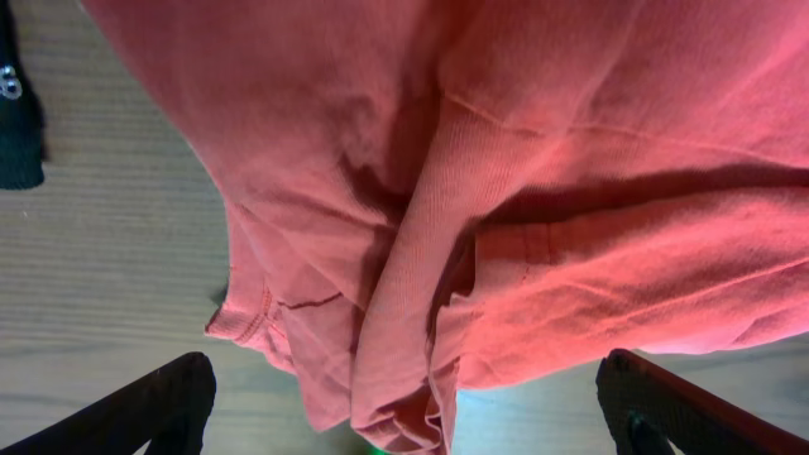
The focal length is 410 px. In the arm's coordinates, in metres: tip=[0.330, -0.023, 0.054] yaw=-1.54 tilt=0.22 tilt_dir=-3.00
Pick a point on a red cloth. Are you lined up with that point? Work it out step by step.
Red cloth: at (510, 172)
Going straight down, the gripper lands at: (402, 293)
Gap right in the image ≈ 0.023 m
Gap up in the image ≈ 0.038 m
Image right, in the arm's axes = (cos(yaw), sin(yaw)) = (cos(-1.54), sin(-1.54)) = (0.031, -1.000)
Image up, in the arm's axes = (-sin(yaw), cos(yaw)) = (1.000, 0.031)
Move = gap right × image right + gap up × image up = 0.023 × (0.031, -1.000) + 0.038 × (1.000, 0.031) = (0.039, -0.022) m
Target = tip + move = (0.330, -0.023) + (0.039, -0.022) = (0.369, -0.045) m
Distance to move = √(0.039² + (-0.022)²) = 0.045 m
Lined up (within 0.02 m)? 0.045 ≥ 0.02, so no
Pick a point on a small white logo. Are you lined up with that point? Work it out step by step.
Small white logo: at (9, 82)
Going straight down, the gripper lands at: (402, 293)
Gap right in the image ≈ -0.107 m
Gap up in the image ≈ 0.046 m
Image right, in the arm's axes = (cos(yaw), sin(yaw)) = (cos(-1.54), sin(-1.54)) = (0.031, -1.000)
Image up, in the arm's axes = (-sin(yaw), cos(yaw)) = (1.000, 0.031)
Move = gap right × image right + gap up × image up = -0.107 × (0.031, -1.000) + 0.046 × (1.000, 0.031) = (0.043, 0.108) m
Target = tip + move = (0.330, -0.023) + (0.043, 0.108) = (0.373, 0.085) m
Distance to move = √(0.043² + 0.108²) = 0.116 m
Lined up (within 0.02 m)? 0.116 ≥ 0.02, so no
